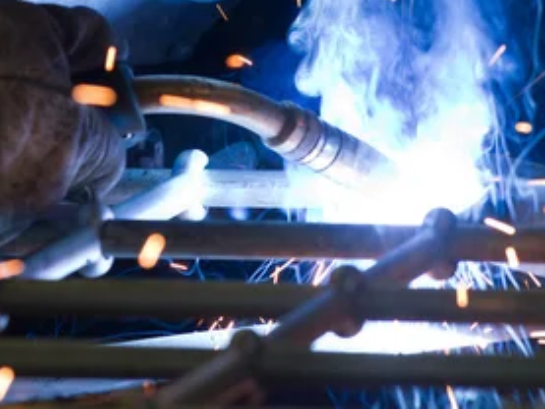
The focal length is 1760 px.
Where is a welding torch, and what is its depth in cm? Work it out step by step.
Pixel: (233, 109)
Edge pixels: (83, 77), (386, 160)
Size in pixels = sqrt((386 - 83)^2 + (160 - 77)^2) = 314 px
Physical size: about 16.0 cm
Distance from the camera = focal length * physical size / size in pixels = 1760 * 16.0 / 314 = 89.7 cm
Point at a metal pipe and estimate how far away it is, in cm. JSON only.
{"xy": [239, 242], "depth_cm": 81.2}
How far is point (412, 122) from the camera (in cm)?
104.8
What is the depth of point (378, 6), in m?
1.10
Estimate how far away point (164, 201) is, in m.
0.92
